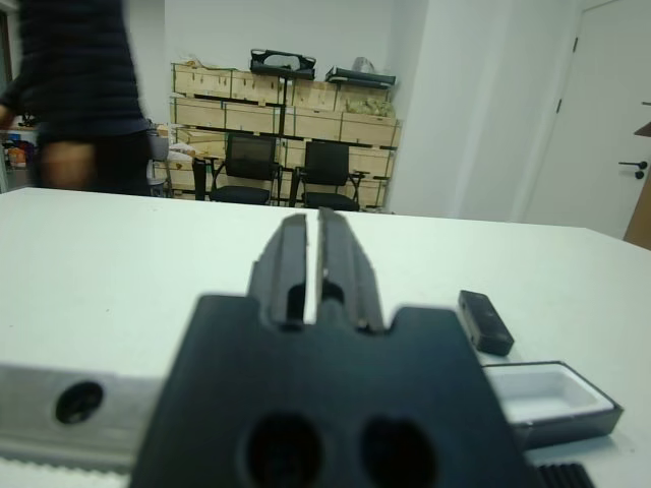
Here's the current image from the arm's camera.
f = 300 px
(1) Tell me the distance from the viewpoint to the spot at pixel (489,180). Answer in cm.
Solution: 269.4
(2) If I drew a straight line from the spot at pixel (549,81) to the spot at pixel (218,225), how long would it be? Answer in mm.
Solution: 3112
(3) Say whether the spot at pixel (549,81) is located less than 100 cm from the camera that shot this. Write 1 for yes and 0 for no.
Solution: 0
